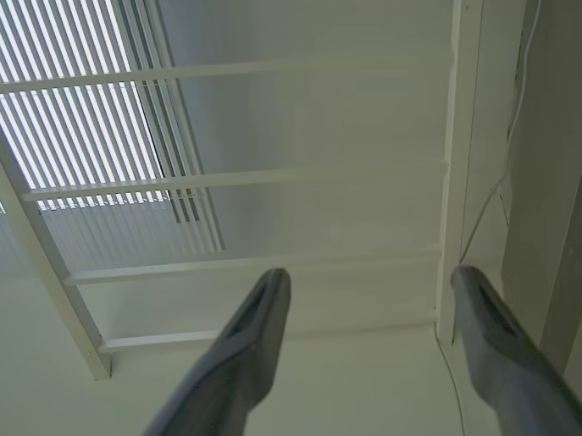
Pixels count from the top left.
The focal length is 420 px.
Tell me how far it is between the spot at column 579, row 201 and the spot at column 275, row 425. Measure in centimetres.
81.8 centimetres.
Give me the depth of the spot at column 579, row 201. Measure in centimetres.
63.1 centimetres.
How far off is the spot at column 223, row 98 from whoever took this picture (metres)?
1.007 metres.
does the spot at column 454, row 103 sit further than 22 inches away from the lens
Yes.
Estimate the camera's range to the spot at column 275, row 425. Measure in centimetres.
97.4 centimetres.
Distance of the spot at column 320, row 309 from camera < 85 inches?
Yes.
